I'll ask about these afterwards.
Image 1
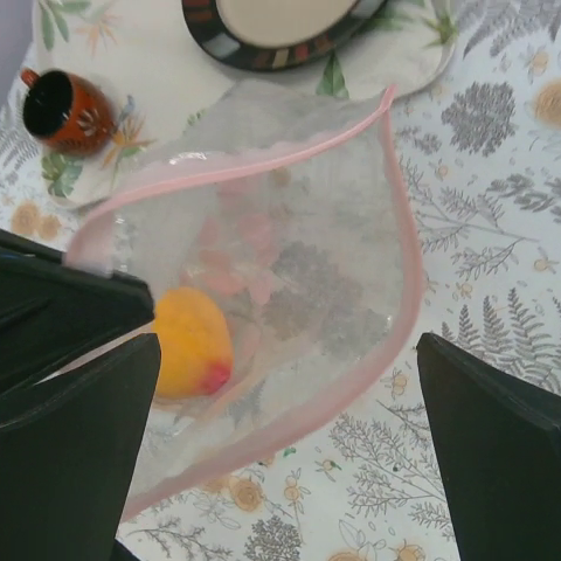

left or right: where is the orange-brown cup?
left
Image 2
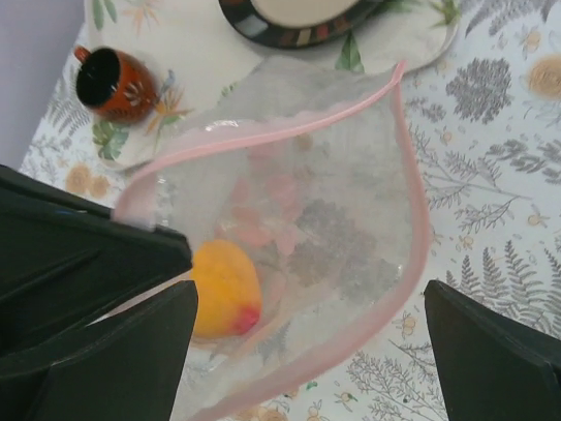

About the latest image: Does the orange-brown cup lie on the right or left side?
left
